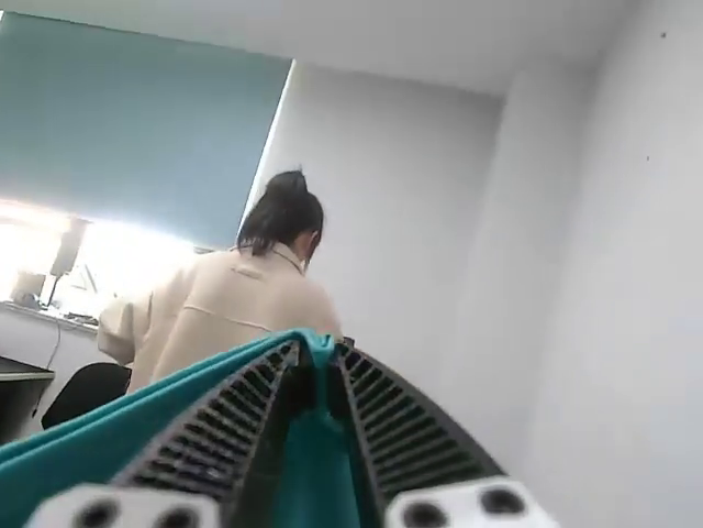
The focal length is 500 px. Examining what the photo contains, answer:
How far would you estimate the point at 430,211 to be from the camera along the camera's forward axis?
2.504 m

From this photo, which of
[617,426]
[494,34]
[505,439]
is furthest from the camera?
[494,34]

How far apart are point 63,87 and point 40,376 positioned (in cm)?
173.5

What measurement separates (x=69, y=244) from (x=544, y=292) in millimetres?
2519

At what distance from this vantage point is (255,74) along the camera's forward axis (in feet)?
9.540

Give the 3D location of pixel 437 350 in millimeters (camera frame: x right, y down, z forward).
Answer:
(429, 428, 2315)

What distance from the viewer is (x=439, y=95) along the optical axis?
2682mm

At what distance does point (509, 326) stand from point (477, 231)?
497 millimetres

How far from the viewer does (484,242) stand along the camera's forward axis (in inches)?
86.27

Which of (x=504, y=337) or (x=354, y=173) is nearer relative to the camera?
(x=504, y=337)

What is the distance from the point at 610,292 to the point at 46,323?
9.118 feet

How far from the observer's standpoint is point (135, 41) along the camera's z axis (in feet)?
10.115

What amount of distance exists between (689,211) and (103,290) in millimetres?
2668

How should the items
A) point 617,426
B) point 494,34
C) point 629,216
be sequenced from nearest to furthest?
point 617,426
point 629,216
point 494,34

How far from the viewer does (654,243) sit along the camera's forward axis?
1.508 metres

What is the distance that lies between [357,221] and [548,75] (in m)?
1.139

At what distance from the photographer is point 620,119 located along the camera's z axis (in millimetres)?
1937

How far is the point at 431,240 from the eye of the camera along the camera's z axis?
246.1 cm

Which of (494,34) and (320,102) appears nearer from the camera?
(494,34)

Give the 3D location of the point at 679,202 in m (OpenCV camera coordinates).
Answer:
(0.963, -0.158, 1.442)

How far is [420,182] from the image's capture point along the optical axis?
8.389 feet

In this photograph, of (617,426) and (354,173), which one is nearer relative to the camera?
(617,426)

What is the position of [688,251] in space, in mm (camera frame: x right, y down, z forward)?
(925, -18, 1349)
